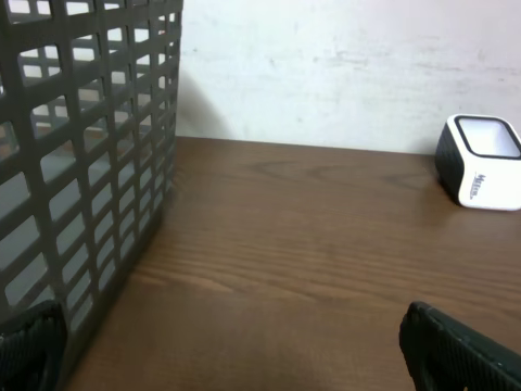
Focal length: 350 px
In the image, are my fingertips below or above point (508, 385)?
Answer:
above
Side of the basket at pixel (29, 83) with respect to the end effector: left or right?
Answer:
left
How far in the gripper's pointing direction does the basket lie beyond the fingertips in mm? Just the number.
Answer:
82
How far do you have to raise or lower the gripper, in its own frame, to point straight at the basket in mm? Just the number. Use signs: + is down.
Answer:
-51
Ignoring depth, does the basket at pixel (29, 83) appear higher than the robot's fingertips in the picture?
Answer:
yes
